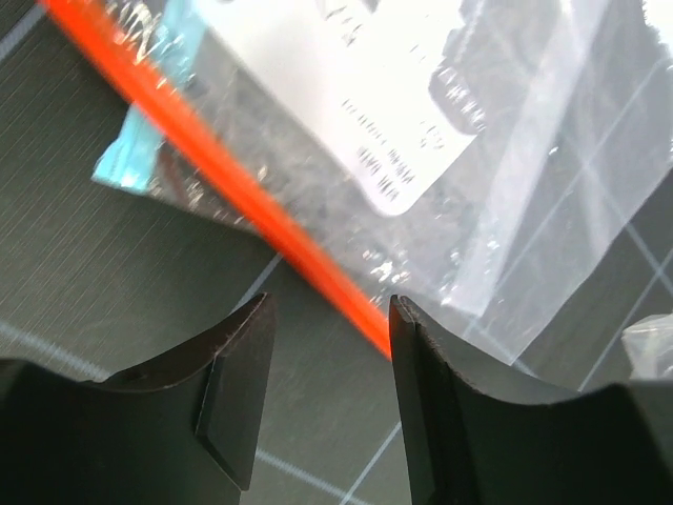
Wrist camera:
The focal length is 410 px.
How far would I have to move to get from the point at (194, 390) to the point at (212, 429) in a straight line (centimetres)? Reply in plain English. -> The distance separating the point at (194, 390) and the point at (212, 429) is roughly 1.5 centimetres.
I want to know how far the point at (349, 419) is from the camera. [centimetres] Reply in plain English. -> Looking through the camera, the point at (349, 419) is about 19.4 centimetres away.
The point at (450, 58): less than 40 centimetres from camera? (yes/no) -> Yes
